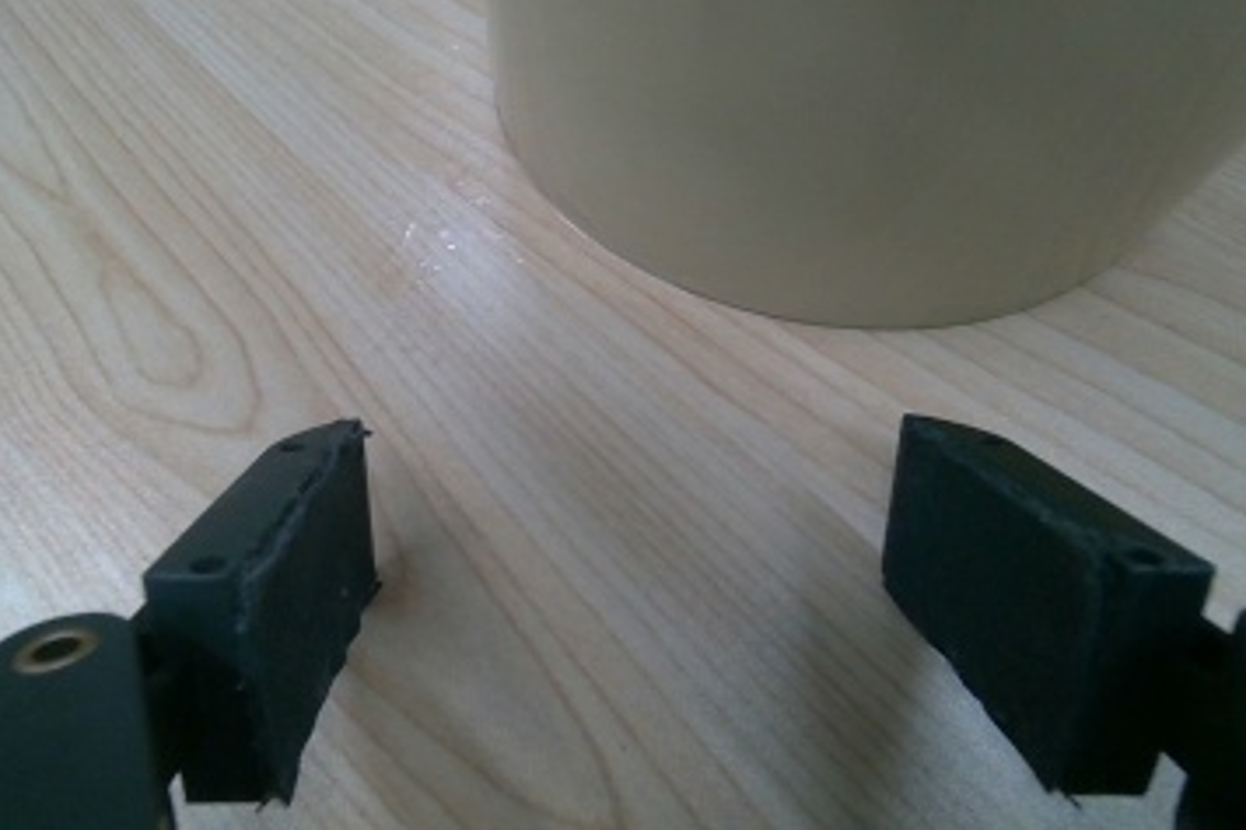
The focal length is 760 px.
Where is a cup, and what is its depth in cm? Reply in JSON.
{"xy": [866, 155], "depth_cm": 9.3}
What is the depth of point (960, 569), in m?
0.075
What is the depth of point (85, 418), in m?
0.116
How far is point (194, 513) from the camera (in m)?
0.108
